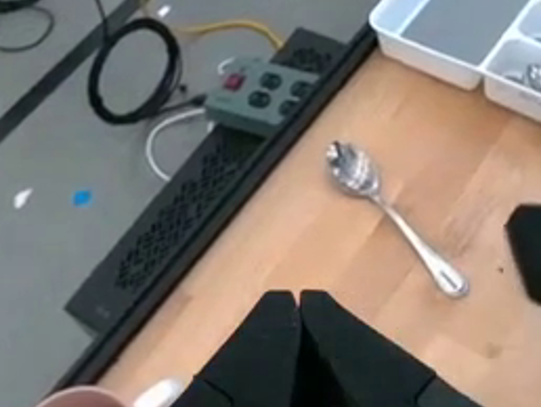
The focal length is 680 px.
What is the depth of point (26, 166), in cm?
183.2
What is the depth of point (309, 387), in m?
0.09
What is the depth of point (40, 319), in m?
1.58
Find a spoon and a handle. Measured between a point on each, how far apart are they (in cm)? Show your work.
Spoon: pixel (353, 170), depth ≈ 61.9 cm
Handle: pixel (451, 282), depth ≈ 56.5 cm
Gap across the image ≈ 12.0 cm
Depth gap = 61.9 - 56.5 = 5.4 cm
Straight-line distance = √(gap across the image² + depth gap²) = √(12.0² + 5.4²) = 13.2 cm
